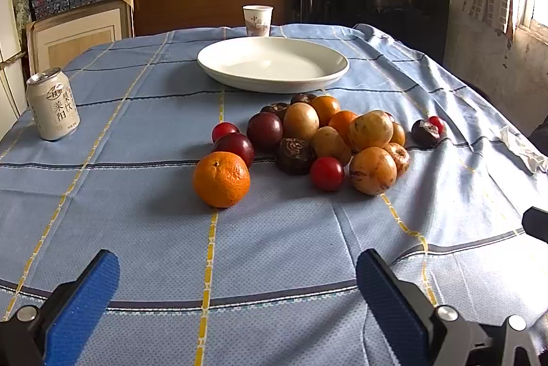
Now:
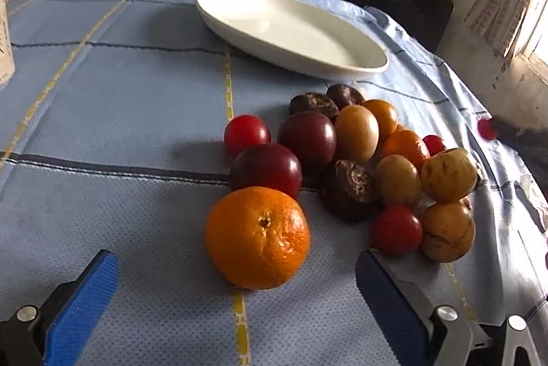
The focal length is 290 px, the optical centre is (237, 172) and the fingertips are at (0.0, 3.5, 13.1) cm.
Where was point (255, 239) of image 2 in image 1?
[210, 172]
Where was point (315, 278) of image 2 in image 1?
[264, 204]
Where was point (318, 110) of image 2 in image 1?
[274, 112]
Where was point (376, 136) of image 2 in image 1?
[315, 120]
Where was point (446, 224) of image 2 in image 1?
[361, 162]
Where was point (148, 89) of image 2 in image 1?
[169, 121]
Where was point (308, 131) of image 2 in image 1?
[261, 124]
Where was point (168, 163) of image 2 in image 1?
[181, 157]
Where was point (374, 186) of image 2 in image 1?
[310, 149]
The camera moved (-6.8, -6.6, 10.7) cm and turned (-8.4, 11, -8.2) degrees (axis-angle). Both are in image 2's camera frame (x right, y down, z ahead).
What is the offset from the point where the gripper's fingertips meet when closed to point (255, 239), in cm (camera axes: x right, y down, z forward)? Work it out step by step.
Same point in image 1: (210, 172)
Lens distortion: small
With the camera's turn undone = (210, 172) rotated by (8.4, -11, 8.2) degrees = (155, 120)
Parallax in y = 120 − 239 = -119 px
Pixels from centre = 120 − 172 = -52 px
Depth = (focal length × move down − pixels from centre × move ahead) / parallax = (290 × (-6.6) − (-52) × 10.7) / (-119) = (-1914 − (-556.4)) / (-119) = -1357.6 / (-119) = 11.4 cm
Right of the camera = (x − centre x) × depth / focal length = (255 − 237) × 11.4 / 290 = 0.7 cm
Down from the camera = (y − centre y) × depth / focal length = (239 − 172) × 11.4 / 290 = 2.6 cm
Offset = (right, down, depth) − fingertips = (0.7, 2.6, 11.4) − (0.0, 3.5, 13.1) = (0.7, -0.9, -1.7) cm
Between the fingers? maybe
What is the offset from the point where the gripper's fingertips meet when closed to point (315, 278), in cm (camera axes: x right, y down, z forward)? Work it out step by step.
Same point in image 1: (264, 204)
Lens distortion: small
With the camera's turn undone = (264, 204) rotated by (8.4, -11, 8.2) degrees = (206, 161)
Parallax in y = 161 − 278 = -117 px
Pixels from centre = 161 − 172 = -11 px
Depth = (focal length × move down − pixels from centre × move ahead) / parallax = (290 × (-6.6) − (-11) × 10.7) / (-117) = (-1914 − (-117.7)) / (-117) = -1796.3 / (-117) = 15.4 cm
Right of the camera ≈ 4.4 cm
Down from the camera ≈ 6.0 cm
Offset = (right, down, depth) − fingertips = (4.4, 6.0, 15.4) − (0.0, 3.5, 13.1) = (4.4, 2.5, 2.3) cm
Between the fingers? no
